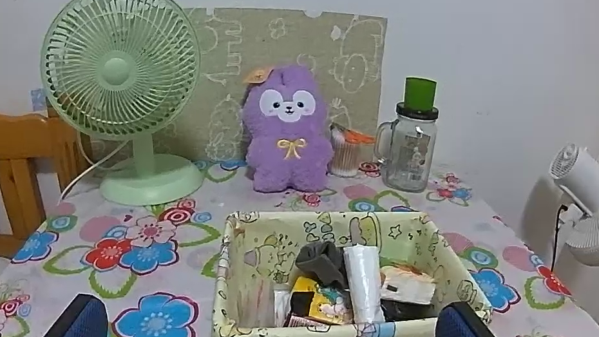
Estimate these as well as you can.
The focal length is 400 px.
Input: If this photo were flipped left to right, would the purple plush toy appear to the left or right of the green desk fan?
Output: left
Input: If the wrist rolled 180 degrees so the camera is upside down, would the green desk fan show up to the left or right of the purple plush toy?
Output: right
